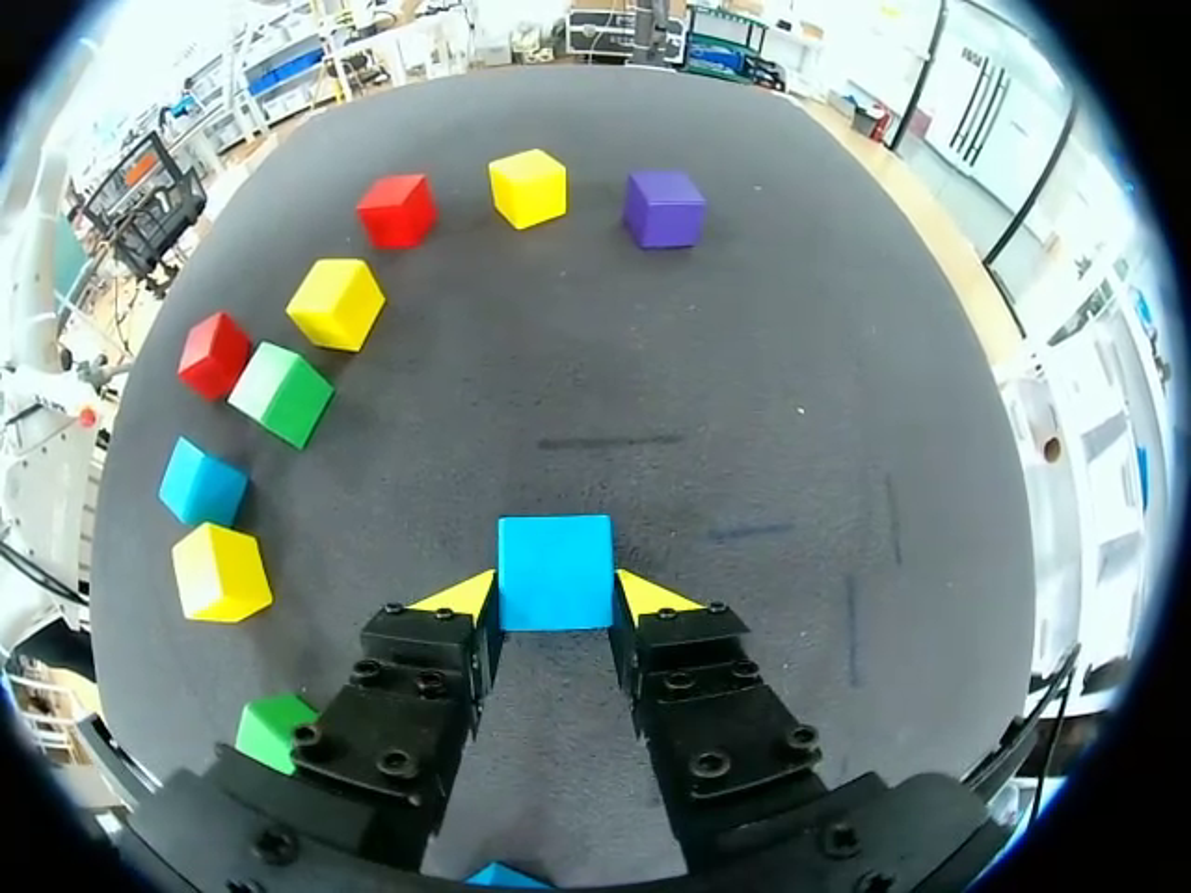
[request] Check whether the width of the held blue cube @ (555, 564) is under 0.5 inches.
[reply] nope
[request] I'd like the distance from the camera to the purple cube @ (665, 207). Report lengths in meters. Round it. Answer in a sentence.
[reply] Along the camera's viewing axis, the purple cube @ (665, 207) is 0.15 meters out.
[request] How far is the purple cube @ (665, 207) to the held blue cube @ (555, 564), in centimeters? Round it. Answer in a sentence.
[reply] The actual distance between the purple cube @ (665, 207) and the held blue cube @ (555, 564) is close to 16 centimeters.
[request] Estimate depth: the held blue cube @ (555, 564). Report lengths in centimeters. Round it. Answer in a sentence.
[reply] In camera coordinates, the held blue cube @ (555, 564) has a depth of 10 centimeters.
